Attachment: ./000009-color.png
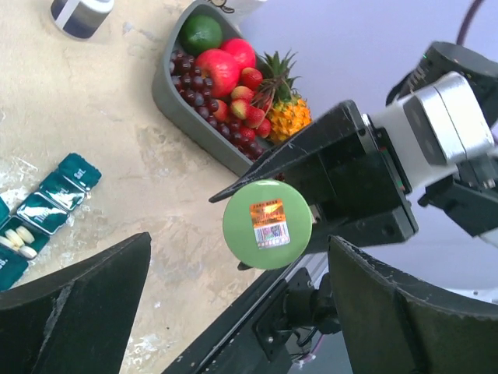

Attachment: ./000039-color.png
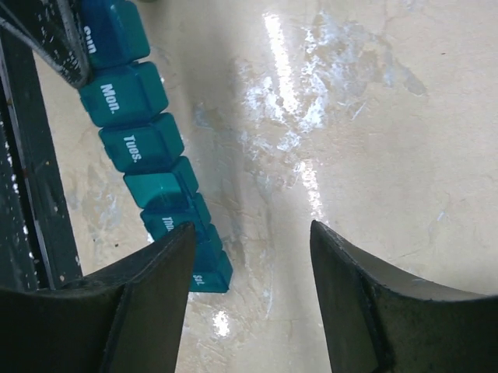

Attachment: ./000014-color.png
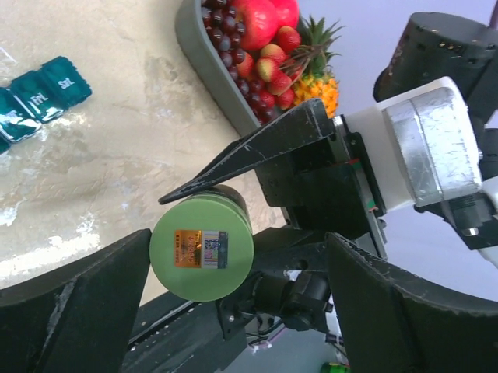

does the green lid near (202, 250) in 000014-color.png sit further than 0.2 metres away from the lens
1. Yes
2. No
2.
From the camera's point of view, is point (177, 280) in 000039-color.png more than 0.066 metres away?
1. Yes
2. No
1.
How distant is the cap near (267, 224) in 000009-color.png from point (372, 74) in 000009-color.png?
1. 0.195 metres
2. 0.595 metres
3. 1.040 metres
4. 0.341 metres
2.
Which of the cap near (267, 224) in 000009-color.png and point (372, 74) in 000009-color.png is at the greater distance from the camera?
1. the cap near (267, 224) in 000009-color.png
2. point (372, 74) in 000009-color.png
2.
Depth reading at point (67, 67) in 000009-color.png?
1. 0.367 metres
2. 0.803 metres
1.
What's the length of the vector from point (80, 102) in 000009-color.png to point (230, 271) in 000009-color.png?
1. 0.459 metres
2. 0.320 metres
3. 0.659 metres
2.
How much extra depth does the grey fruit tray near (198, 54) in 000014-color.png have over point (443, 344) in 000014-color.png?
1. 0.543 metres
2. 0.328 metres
2.
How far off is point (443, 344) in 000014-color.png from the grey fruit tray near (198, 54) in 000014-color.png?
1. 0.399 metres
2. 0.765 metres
1.
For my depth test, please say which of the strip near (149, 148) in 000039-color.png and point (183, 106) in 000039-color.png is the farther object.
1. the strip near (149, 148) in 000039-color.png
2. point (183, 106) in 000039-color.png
2.
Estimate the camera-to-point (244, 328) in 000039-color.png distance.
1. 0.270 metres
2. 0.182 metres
1.
